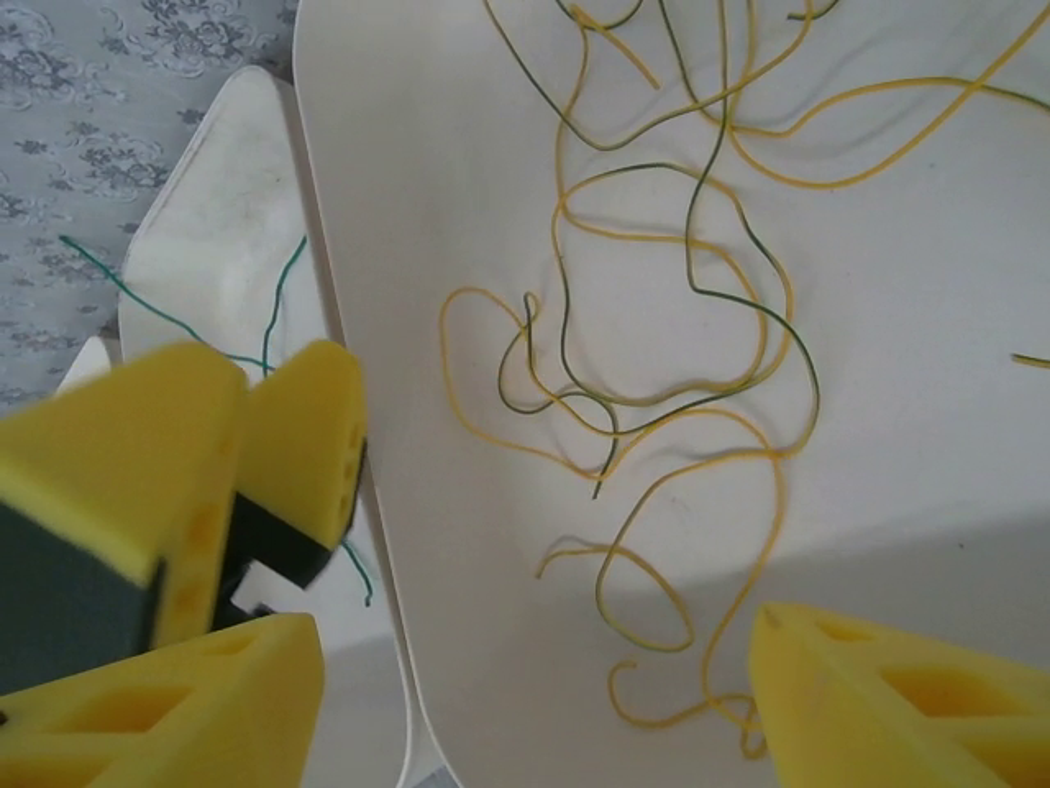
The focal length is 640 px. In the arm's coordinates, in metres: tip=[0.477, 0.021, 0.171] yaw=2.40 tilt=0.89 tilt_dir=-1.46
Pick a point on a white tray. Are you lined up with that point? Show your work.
White tray: pixel (916, 532)
Going straight down, the gripper lands at: (854, 530)
Offset right in the picture ≈ 0.017 m
Offset up in the picture ≈ 0.001 m
Picture right, in the arm's axes = (cos(yaw), sin(yaw)) = (cos(2.40), sin(2.40)) = (-0.737, 0.675)
Picture up, in the arm's axes = (-sin(yaw), cos(yaw)) = (-0.675, -0.737)
Move = offset right × picture right + offset up × picture up = 0.017 × (-0.737, 0.675) + 0.001 × (-0.675, -0.737) = (-0.013, 0.011) m
Goal = tip + move = (0.477, 0.021) + (-0.013, 0.011) = (0.464, 0.032) m
Length of the move = √((-0.013)² + 0.011²) = 0.017 m
Lined up (within 0.02 m)? 0.017 < 0.02, so yes
